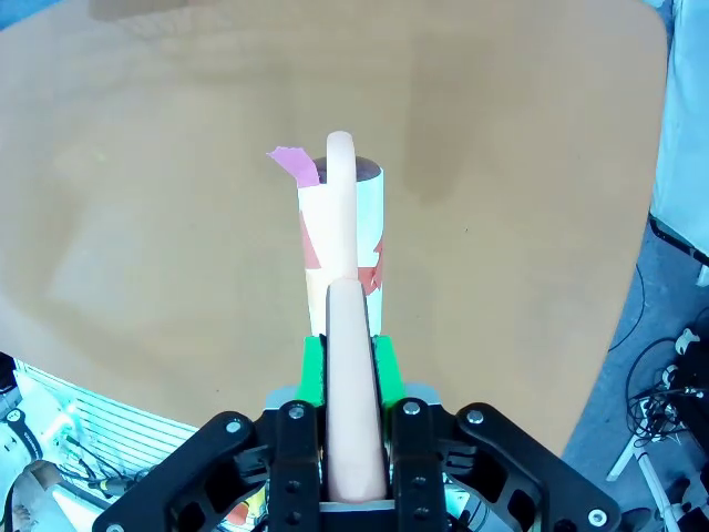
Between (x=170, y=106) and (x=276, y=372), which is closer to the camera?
(x=170, y=106)

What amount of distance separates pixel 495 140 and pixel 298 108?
18.8cm

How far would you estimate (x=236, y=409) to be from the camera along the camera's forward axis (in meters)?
0.50

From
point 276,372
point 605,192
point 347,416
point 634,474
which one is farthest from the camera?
point 634,474

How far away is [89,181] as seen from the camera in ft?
1.39

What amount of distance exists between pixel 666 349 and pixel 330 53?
5.635 feet

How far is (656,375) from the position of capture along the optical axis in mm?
1343

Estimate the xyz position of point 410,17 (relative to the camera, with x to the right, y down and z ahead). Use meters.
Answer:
(0.050, -0.236, 0.315)

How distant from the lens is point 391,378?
0.14m

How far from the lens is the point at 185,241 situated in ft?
1.40

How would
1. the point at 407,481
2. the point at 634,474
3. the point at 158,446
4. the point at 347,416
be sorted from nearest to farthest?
the point at 407,481 → the point at 347,416 → the point at 158,446 → the point at 634,474

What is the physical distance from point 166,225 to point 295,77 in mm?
220

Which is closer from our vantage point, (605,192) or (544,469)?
(544,469)

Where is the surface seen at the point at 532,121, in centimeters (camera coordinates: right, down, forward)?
(16.3, -14.1, 33.0)

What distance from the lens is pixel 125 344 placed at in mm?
499

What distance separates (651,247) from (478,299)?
1.26m

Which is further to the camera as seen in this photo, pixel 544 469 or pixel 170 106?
pixel 170 106

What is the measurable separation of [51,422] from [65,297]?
1.334 feet

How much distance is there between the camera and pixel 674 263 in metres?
1.19

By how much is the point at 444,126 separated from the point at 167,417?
1.765 feet

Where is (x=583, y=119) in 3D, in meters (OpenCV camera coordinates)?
(0.216, -0.147, 0.320)

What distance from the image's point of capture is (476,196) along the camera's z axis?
362mm

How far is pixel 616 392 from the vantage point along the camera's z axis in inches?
55.10
